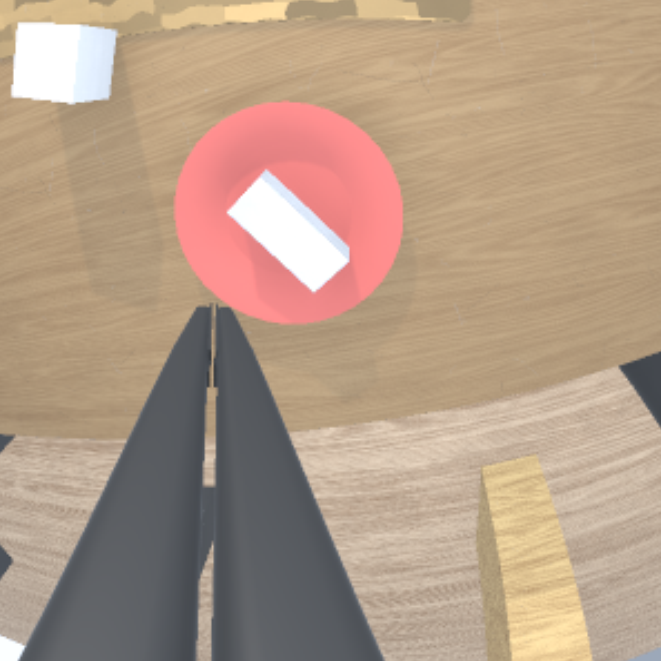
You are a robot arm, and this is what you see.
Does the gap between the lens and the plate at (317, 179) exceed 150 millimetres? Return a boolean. True
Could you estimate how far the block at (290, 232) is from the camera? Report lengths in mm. Measured from the camera, the block at (290, 232) is 280 millimetres away.
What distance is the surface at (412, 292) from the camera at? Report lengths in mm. The z-distance from the camera to the surface at (412, 292) is 334 millimetres.
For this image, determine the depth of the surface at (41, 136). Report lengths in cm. In this image, the depth of the surface at (41, 136) is roughly 28.0 centimetres.
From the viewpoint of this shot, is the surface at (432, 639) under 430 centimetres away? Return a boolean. True
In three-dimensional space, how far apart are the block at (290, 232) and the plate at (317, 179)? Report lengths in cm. The vector from the block at (290, 232) to the plate at (317, 179) has a length of 4.3 centimetres.
